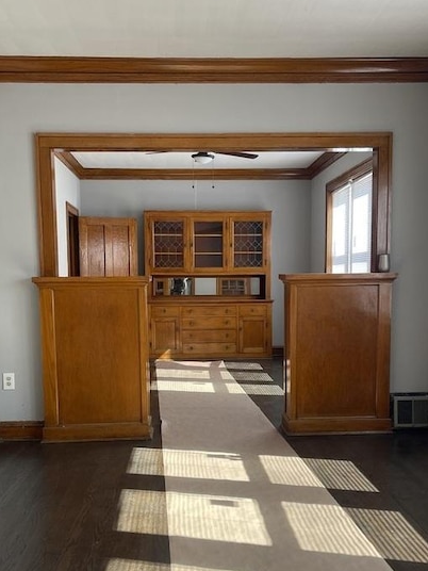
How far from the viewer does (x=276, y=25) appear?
12.2 feet

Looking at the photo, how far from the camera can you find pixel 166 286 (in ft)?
27.4

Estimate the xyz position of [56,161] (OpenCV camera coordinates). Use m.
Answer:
(-1.76, -1.38, 6.76)

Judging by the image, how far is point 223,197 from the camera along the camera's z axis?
849cm

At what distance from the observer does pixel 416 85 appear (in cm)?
442

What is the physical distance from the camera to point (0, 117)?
429cm

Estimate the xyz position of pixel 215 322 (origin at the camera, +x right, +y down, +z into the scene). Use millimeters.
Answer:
(23, 516, 8060)

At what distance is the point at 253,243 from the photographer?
27.0 ft

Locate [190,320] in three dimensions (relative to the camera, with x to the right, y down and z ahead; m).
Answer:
(-0.33, 0.49, 8.07)

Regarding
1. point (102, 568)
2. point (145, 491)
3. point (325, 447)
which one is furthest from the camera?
point (325, 447)

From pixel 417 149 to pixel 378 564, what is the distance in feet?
10.3

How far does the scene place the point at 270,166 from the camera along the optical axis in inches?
315

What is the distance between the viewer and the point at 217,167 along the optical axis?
795 centimetres

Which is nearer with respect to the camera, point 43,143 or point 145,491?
point 145,491

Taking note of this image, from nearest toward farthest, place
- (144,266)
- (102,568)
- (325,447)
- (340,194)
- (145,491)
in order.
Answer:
(102,568) → (145,491) → (325,447) → (340,194) → (144,266)

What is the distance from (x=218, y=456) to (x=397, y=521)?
134 cm

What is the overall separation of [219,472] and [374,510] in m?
0.98

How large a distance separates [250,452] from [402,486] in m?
1.04

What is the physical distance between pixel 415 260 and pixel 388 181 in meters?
0.62

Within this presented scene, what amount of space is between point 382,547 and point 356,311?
2.15 meters

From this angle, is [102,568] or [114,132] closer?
[102,568]

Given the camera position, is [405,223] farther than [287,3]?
Yes

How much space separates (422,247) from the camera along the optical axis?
14.5 feet
